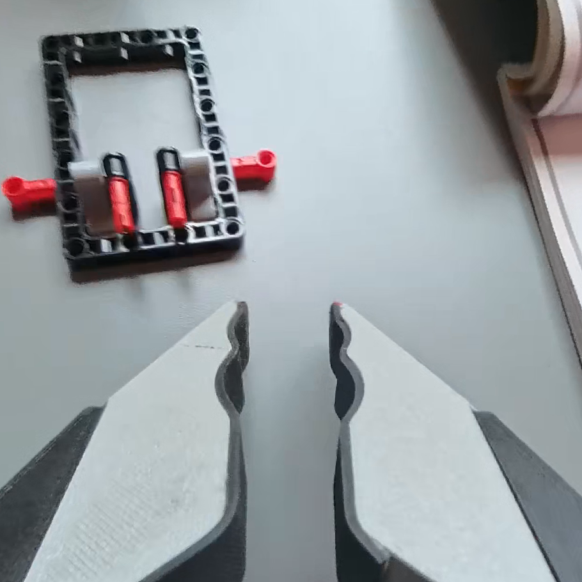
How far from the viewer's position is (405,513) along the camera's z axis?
7.1 centimetres

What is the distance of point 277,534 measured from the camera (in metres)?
0.136

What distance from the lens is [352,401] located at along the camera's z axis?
0.327 ft

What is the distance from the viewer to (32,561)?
2.49 inches

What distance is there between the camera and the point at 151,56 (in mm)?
200

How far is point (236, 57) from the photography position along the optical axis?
208mm

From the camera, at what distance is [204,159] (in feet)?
0.543

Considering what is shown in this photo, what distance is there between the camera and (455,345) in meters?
0.167
